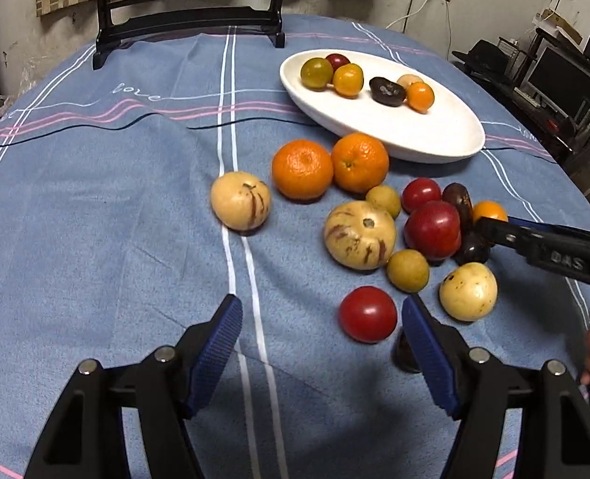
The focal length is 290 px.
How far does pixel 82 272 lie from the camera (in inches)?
5.84

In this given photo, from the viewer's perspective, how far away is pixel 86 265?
151 millimetres

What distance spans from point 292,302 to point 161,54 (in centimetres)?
43.8

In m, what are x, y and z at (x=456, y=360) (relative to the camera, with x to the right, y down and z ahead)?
(0.048, 0.038, 0.071)

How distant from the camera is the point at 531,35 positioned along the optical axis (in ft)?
2.75

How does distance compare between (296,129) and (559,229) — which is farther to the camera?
(296,129)

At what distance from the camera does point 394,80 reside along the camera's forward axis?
1.167 feet

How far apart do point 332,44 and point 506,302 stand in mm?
505

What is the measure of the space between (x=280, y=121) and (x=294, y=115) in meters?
0.02

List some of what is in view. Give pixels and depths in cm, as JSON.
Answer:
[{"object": "small red fruit", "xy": [367, 314], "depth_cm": 13.9}, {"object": "blue tablecloth", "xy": [87, 217], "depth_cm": 17.2}, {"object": "pale yellow fruit", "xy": [468, 291], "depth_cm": 14.6}]

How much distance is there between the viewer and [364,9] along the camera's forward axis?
0.90 meters

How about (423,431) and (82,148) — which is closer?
(423,431)

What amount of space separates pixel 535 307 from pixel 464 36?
1.50 metres

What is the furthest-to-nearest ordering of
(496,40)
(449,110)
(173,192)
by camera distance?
(496,40), (449,110), (173,192)

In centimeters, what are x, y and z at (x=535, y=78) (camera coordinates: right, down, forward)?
(126.3, -85.0, 92.8)

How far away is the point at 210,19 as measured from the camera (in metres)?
0.40

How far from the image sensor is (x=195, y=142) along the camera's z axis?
223 mm

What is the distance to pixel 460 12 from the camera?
880 millimetres
